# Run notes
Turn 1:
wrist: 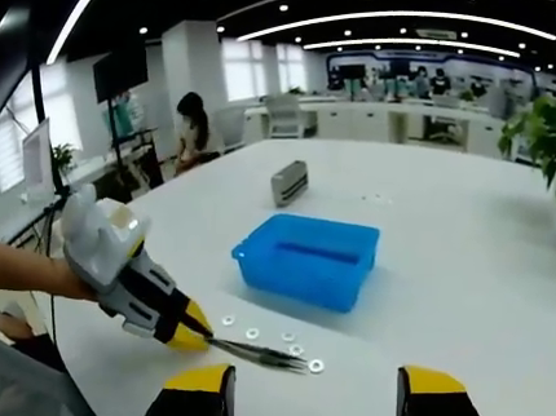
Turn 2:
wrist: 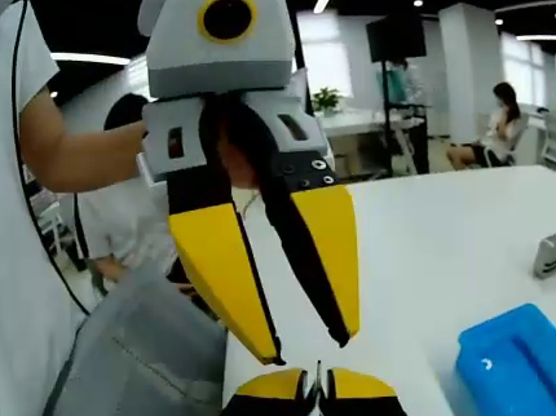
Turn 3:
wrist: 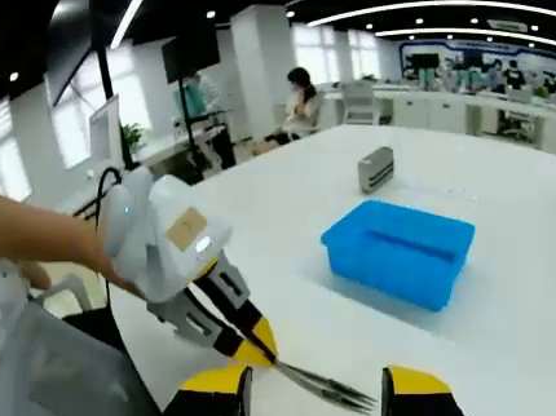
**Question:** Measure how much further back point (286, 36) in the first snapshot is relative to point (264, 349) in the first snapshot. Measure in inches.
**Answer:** 216.8 in more distance.

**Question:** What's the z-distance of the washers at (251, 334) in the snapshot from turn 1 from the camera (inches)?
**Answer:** 11.2 in from the camera.

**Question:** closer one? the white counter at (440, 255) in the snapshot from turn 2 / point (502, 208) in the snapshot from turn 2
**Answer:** The white counter at (440, 255) in the snapshot from turn 2 is closer.

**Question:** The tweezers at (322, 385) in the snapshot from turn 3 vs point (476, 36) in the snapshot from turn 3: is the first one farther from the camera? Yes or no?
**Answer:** no

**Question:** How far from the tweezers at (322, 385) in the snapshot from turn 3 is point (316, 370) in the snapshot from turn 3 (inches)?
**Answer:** About 0.7 in apart.

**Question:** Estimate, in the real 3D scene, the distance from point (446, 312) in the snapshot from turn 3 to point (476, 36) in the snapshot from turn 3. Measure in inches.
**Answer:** Estimated: 266.0 in.

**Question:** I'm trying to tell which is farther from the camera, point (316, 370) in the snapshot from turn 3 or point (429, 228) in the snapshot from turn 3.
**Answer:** It would be point (429, 228) in the snapshot from turn 3.

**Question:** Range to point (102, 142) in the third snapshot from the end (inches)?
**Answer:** About 153.5 in.

